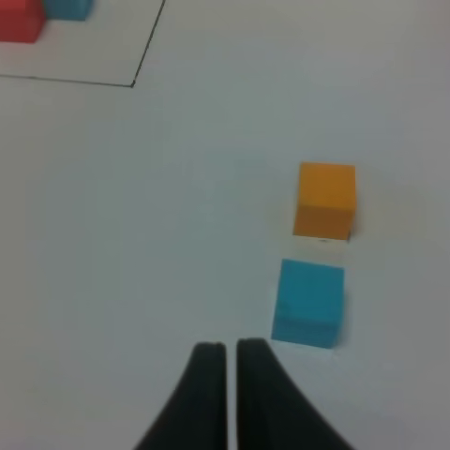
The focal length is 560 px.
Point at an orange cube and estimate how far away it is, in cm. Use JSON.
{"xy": [327, 203], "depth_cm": 39.3}
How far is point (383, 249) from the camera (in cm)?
41.6
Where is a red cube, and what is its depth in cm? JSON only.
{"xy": [16, 21], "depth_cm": 53.5}
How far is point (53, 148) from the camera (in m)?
0.479
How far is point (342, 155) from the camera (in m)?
0.469
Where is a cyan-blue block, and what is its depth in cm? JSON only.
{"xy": [310, 302], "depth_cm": 35.2}
